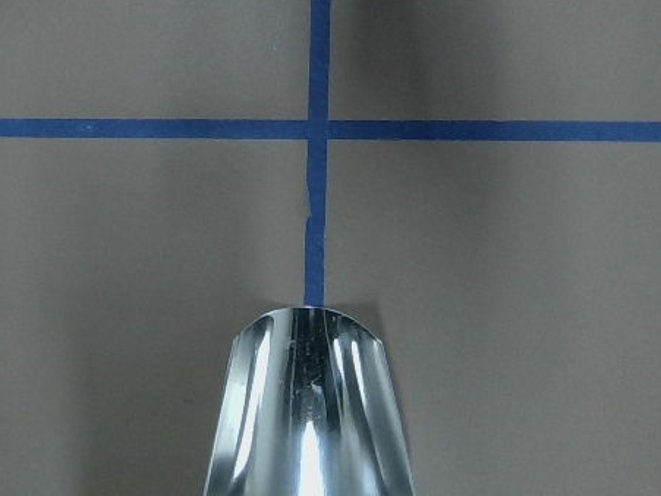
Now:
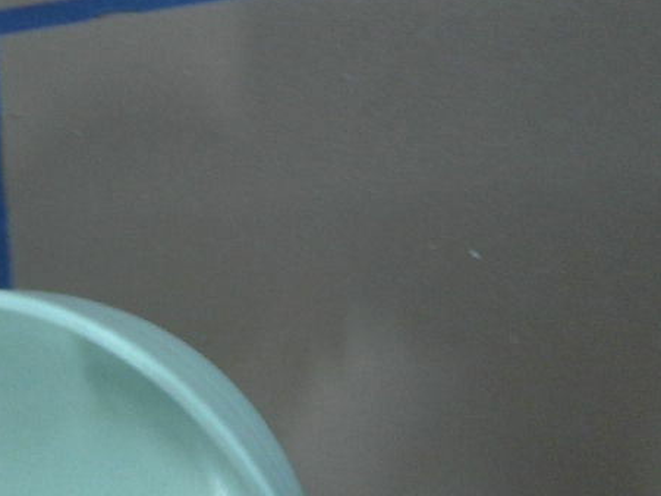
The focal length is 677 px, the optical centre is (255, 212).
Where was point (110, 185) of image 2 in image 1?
out of view
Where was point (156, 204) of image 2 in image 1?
out of view
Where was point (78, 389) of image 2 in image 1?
out of view
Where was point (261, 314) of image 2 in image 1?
out of view
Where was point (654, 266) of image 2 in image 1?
out of view
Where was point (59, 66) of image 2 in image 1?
out of view
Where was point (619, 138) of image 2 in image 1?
out of view
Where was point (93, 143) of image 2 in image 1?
out of view
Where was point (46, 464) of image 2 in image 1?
out of view
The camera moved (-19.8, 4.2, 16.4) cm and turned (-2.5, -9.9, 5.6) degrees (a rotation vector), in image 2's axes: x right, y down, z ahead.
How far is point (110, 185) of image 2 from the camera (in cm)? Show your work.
In image 1: out of view, so can't triangulate
Depth by eye ≈ 26.2 cm
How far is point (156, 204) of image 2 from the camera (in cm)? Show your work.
In image 1: out of view, so can't triangulate
Depth by eye ≈ 25.7 cm
